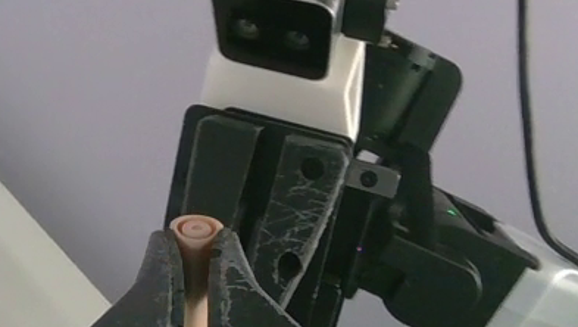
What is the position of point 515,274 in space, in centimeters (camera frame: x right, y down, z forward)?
(10.5, 5.3, 31.3)

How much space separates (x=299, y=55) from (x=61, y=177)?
0.541m

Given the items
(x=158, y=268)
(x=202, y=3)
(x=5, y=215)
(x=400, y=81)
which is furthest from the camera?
(x=202, y=3)

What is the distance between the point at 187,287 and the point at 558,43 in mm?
640

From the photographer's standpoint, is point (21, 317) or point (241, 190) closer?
point (241, 190)

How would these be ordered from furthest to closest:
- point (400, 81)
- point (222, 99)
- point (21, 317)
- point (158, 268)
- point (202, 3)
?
1. point (202, 3)
2. point (21, 317)
3. point (400, 81)
4. point (222, 99)
5. point (158, 268)

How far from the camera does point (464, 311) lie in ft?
0.993

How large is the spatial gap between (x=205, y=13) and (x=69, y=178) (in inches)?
9.34

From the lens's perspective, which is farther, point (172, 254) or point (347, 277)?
point (347, 277)

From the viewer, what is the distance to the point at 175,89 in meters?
0.673

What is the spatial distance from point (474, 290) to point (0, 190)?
50.3 cm

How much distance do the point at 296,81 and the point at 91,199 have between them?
1.716 ft

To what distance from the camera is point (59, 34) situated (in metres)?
0.665

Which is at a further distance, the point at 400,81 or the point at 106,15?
the point at 106,15

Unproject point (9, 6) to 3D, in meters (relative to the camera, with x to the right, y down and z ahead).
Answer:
(-0.307, -0.172, 0.660)

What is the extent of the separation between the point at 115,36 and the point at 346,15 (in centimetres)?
50.6

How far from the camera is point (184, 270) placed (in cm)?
12.1

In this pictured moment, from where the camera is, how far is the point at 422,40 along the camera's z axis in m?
0.661

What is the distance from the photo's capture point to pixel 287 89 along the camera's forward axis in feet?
0.745

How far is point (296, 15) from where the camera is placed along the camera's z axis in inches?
8.10

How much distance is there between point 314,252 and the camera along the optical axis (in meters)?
0.212

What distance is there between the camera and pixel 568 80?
67.0cm

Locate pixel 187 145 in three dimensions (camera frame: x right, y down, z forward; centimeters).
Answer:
(-3.7, -0.7, 22.5)
